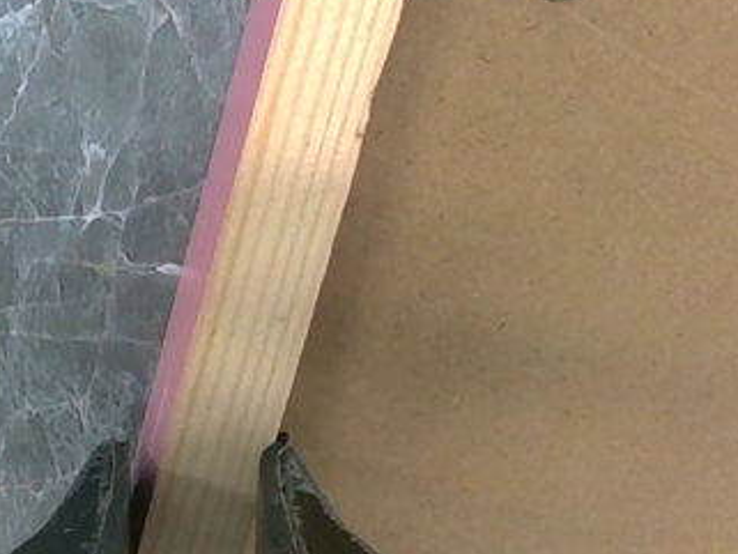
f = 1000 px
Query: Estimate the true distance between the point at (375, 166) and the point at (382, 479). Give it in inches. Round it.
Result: 2 in
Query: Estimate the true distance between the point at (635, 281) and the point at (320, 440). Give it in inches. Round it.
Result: 2 in
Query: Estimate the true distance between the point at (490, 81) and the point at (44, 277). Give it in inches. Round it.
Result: 3 in
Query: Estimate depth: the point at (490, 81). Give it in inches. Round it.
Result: 6 in
